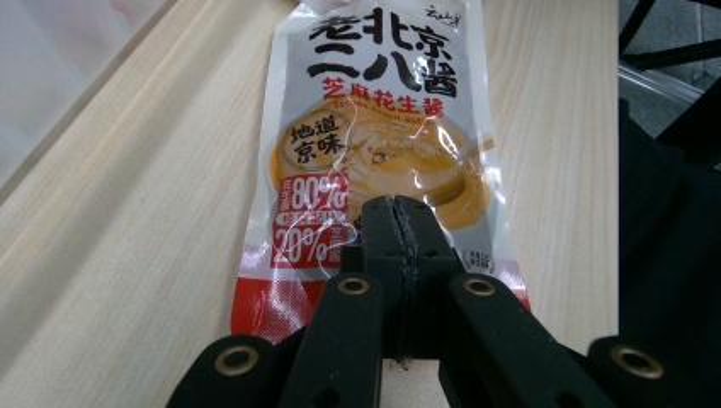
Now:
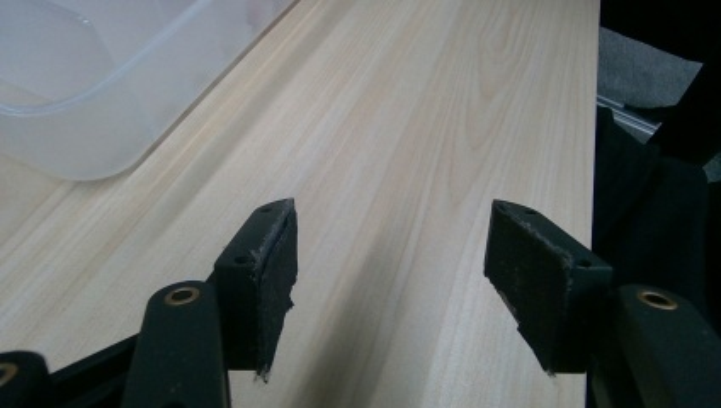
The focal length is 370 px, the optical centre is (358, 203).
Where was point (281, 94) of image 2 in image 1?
[148, 171]
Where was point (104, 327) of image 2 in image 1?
out of view
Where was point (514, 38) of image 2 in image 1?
[506, 33]
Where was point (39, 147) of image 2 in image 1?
out of view
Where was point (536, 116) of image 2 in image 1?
[539, 165]
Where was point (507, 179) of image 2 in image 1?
hidden
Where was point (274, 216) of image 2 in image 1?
on the gripper
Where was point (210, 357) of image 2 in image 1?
on the gripper
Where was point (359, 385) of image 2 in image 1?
out of view
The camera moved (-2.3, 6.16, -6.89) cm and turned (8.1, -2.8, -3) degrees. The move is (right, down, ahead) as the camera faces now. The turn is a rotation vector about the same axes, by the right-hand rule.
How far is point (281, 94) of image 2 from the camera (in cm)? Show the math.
In image 1: (148, 171)
Lens distortion: small
With the camera's turn undone = (148, 171) rotated by (-8.1, 2.8, 3) degrees = (173, 213)
Shift in y = 213 - 94 = 119 px
Pixels from centre = 213 - 203 = 10 px
Depth = (focal length * move down - pixels from centre * move ahead) / shift = (370 * 6.16 - 10 * (-6.89)) / 119 = (2279.2 - (-68.9)) / 119 = 2348.1 / 119 = 19.7 cm
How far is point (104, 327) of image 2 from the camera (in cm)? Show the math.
In image 1: out of view, so can't triangulate
Depth ~ 12.7 cm
